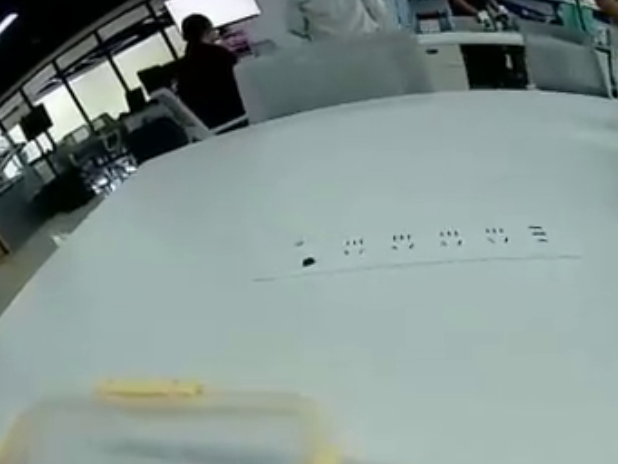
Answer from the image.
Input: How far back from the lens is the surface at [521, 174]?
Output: 39.1 cm.
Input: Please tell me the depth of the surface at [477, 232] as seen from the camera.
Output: It's about 31.3 cm away.
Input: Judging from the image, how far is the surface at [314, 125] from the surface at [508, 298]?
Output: Roughly 56.9 cm in a straight line.
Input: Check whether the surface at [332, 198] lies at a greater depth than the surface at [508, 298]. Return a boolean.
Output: true
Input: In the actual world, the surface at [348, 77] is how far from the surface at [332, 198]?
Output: approx 52.9 cm
